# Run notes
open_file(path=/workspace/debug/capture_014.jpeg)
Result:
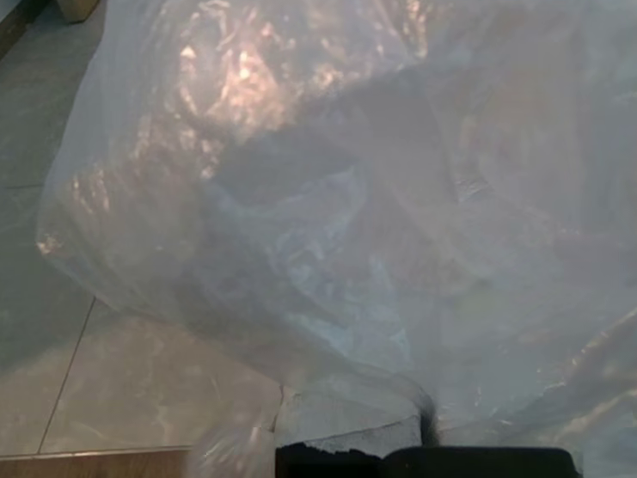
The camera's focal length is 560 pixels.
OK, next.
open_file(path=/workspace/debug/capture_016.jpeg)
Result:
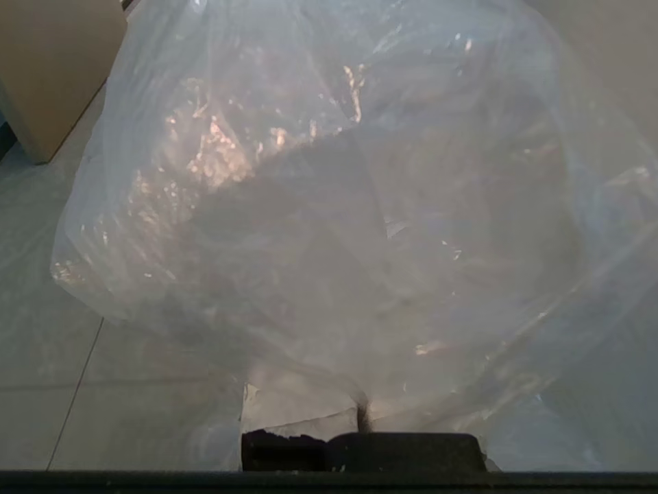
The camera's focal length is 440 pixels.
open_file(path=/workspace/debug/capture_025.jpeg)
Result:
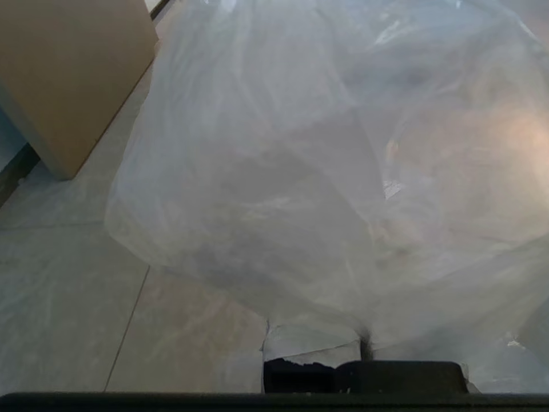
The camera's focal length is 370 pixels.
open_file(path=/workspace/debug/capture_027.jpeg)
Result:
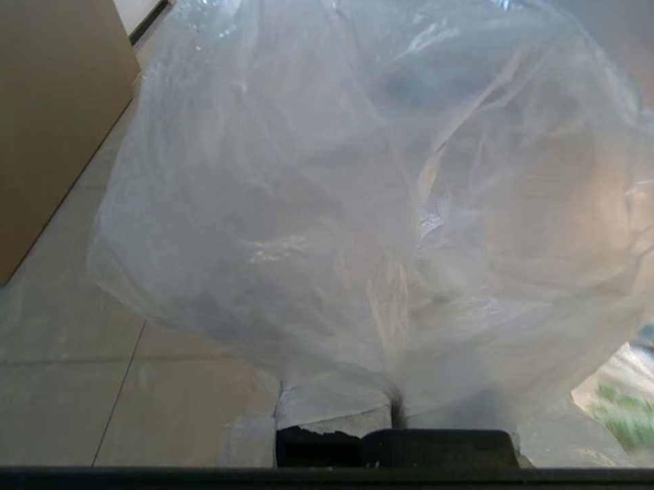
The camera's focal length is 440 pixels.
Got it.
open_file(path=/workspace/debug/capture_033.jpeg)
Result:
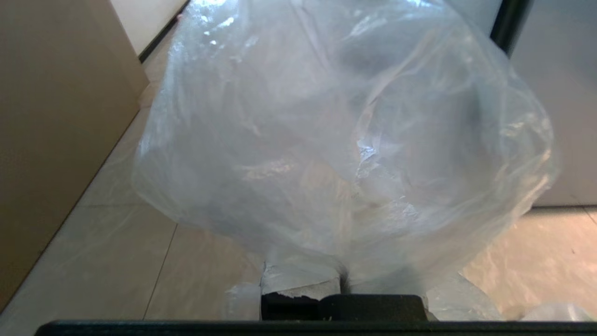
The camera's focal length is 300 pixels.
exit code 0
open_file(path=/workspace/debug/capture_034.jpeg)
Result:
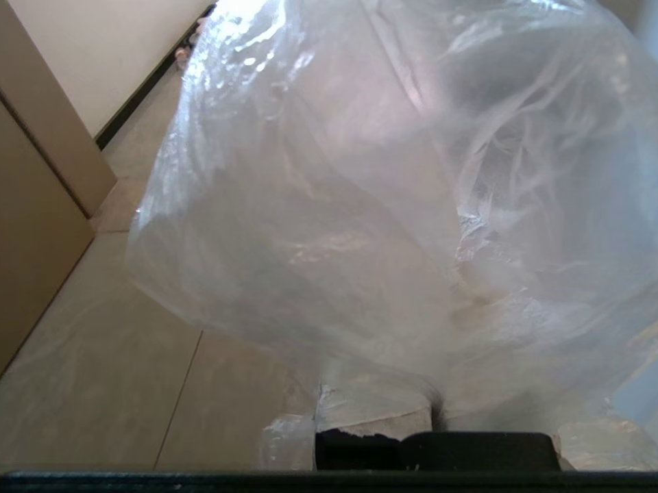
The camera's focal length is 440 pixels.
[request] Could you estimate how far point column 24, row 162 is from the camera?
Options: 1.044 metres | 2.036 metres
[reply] 1.044 metres
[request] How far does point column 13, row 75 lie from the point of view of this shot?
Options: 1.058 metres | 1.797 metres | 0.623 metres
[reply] 1.058 metres
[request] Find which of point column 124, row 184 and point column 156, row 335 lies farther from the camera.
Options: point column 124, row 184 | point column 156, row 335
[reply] point column 124, row 184
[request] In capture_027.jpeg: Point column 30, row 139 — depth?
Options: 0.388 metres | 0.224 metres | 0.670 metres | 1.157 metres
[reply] 1.157 metres
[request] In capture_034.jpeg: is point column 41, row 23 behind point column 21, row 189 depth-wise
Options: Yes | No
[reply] Yes
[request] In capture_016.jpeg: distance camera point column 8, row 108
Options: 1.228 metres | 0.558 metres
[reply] 1.228 metres
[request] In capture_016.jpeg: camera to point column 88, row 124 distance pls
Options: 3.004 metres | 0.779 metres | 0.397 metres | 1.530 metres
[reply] 1.530 metres
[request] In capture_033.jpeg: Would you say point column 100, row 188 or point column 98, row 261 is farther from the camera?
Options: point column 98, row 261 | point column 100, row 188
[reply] point column 100, row 188
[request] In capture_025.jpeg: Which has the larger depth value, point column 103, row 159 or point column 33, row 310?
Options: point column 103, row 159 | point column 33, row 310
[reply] point column 103, row 159
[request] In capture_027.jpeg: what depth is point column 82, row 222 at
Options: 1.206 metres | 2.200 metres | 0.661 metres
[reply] 1.206 metres
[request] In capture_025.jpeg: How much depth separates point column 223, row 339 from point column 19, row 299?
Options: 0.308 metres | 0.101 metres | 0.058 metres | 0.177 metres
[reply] 0.177 metres
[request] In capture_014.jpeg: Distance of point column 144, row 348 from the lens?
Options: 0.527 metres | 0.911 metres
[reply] 0.911 metres
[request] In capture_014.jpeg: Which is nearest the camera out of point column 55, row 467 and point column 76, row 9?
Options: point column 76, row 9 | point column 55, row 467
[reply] point column 55, row 467
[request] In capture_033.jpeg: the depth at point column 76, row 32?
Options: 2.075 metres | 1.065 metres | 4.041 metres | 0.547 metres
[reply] 1.065 metres
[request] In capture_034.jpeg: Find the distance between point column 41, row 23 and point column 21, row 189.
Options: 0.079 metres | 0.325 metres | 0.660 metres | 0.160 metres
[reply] 0.660 metres
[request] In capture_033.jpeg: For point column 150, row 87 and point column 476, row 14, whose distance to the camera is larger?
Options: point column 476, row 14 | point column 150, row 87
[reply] point column 150, row 87
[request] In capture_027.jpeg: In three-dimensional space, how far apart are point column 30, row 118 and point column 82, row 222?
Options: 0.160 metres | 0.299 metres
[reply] 0.299 metres
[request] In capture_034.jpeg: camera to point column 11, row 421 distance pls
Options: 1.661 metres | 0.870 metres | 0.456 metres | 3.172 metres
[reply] 0.870 metres
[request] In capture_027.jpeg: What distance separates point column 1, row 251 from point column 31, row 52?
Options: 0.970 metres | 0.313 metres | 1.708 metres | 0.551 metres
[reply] 0.551 metres
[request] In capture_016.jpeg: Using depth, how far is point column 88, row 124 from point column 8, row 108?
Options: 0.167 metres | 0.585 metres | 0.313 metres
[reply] 0.313 metres
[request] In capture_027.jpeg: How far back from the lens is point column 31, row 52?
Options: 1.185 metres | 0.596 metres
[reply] 1.185 metres
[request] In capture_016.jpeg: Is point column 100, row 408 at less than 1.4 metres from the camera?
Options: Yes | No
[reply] Yes
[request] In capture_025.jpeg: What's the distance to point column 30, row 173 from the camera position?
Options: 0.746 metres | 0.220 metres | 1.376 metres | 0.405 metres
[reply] 1.376 metres
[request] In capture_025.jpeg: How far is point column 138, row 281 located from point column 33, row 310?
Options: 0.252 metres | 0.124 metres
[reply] 0.252 metres
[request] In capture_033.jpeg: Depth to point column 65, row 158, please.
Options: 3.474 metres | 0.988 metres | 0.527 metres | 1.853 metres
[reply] 0.988 metres
